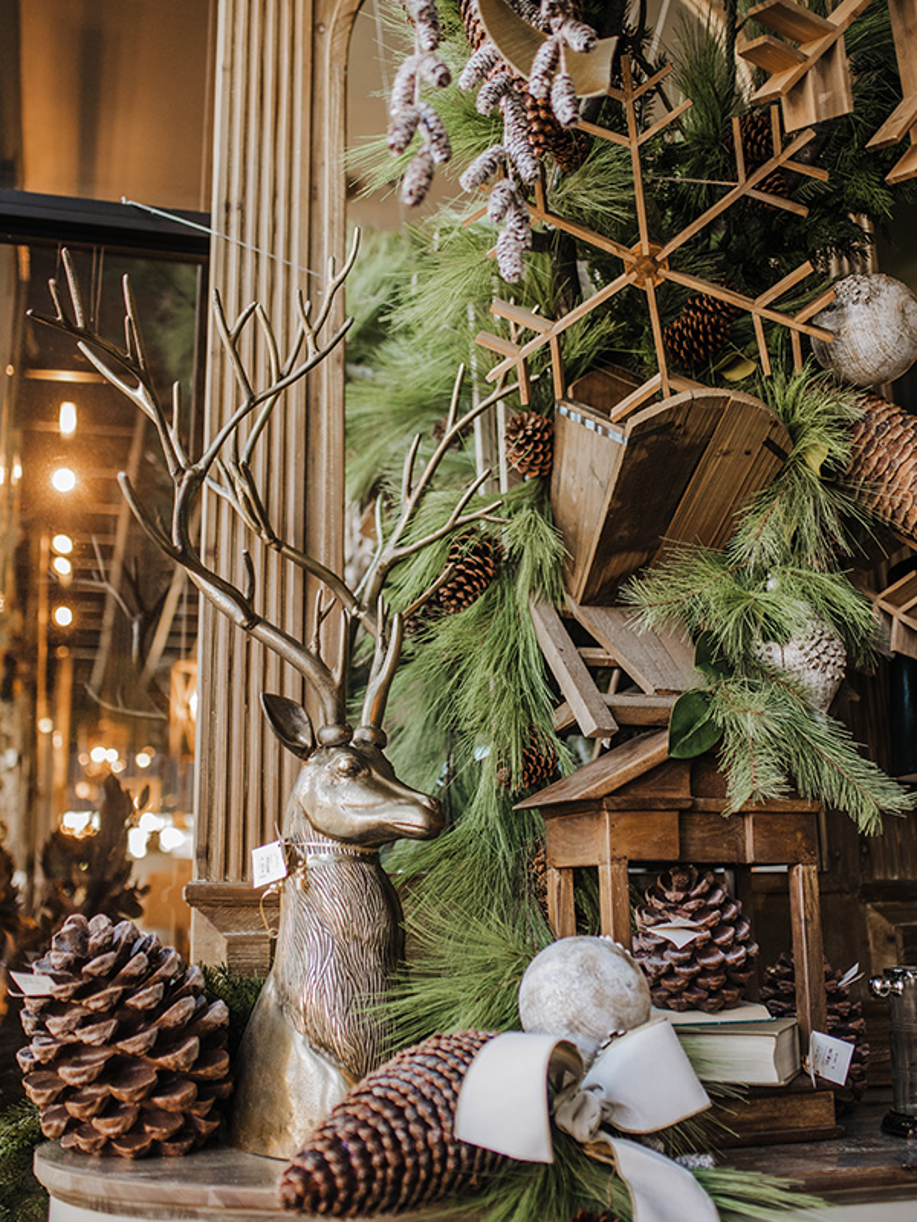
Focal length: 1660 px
What distance separates pixel (826, 625) from the camera? (in feet) -> 4.7
Could you figure out which of the large brown pinecone at (123, 1044) and the deer antler at (249, 501) is farther away? -> deer antler
Tell me the distance between the camera and the wooden crate at (653, 475). (in feet) -> 4.6
Using depth, how far is pixel (71, 669) from the large brown pinecone at (123, 1044)? (in feet) -> 1.6
the depth at the wooden snowflake ornament at (659, 252)? (in feet) -> 4.6
depth from camera for pixel (71, 669)
(in feet) -> 5.3
